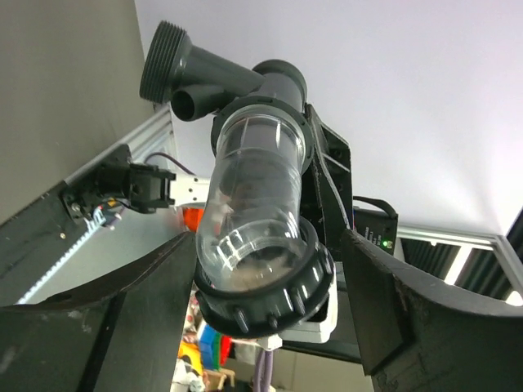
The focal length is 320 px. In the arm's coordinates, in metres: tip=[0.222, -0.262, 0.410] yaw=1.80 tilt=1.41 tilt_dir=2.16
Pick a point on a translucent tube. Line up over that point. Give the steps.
Translucent tube: pixel (249, 244)
Going straight down, the gripper lands at: (267, 237)
Offset right in the image ~ -0.011 m
Offset up in the image ~ 0.004 m
Image right, in the arm's axes = (cos(yaw), sin(yaw)) = (cos(1.80), sin(1.80)) = (-0.227, 0.974)
Image up, in the arm's axes = (-sin(yaw), cos(yaw)) = (-0.974, -0.227)
Move = offset right * image right + offset up * image up = -0.011 * (-0.227, 0.974) + 0.004 * (-0.974, -0.227) = (-0.001, -0.012) m
Target = tip + move = (0.222, -0.262) + (-0.001, -0.012) = (0.221, -0.274) m
Length of the move = sqrt((-0.001)**2 + (-0.012)**2) = 0.012 m
Lined up before moving (within 0.02 m)? 0.012 < 0.02, so yes
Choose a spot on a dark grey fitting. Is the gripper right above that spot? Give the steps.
Dark grey fitting: pixel (262, 312)
Going straight down, the gripper lands at: (267, 237)
Offset right in the image ~ -0.029 m
Offset up in the image ~ -0.017 m
Image right, in the arm's axes = (cos(yaw), sin(yaw)) = (cos(1.80), sin(1.80)) = (-0.227, 0.974)
Image up, in the arm's axes = (-sin(yaw), cos(yaw)) = (-0.974, -0.227)
Move = offset right * image right + offset up * image up = -0.029 * (-0.227, 0.974) + (-0.017) * (-0.974, -0.227) = (0.023, -0.024) m
Target = tip + move = (0.222, -0.262) + (0.023, -0.024) = (0.245, -0.286) m
Length of the move = sqrt(0.023**2 + (-0.024)**2) = 0.033 m
Lined up (within 0.02 m)? 0.033 >= 0.02, so no
